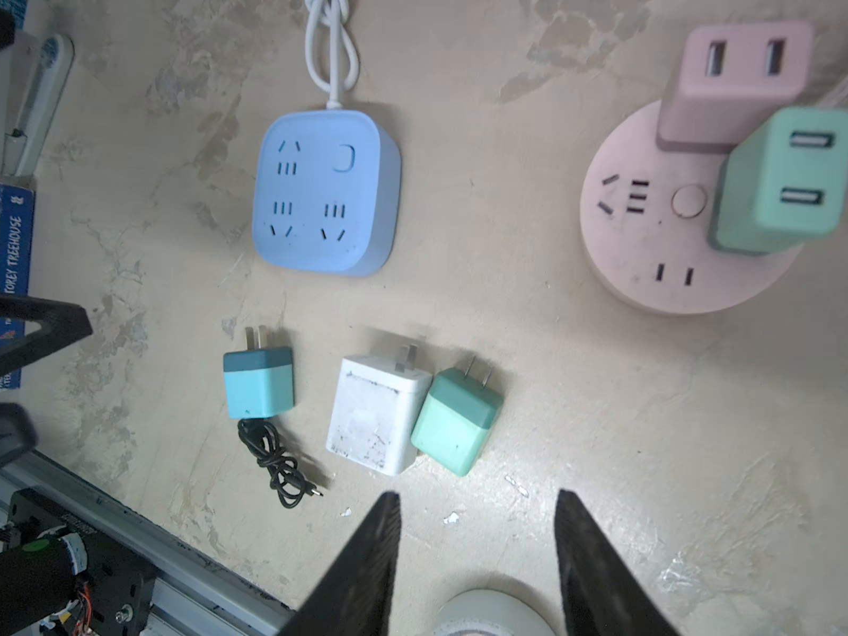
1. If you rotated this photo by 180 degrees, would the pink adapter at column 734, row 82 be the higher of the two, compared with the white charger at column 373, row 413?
No
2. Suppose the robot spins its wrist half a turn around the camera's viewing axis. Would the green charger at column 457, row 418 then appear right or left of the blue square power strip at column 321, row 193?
Left
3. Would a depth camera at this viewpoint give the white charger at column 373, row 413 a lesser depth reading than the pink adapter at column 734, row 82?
No
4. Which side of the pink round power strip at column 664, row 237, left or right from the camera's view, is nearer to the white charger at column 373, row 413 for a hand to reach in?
Left
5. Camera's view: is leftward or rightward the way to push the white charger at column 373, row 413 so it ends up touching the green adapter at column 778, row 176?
Rightward
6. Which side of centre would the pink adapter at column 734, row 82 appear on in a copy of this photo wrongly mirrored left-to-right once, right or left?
Left
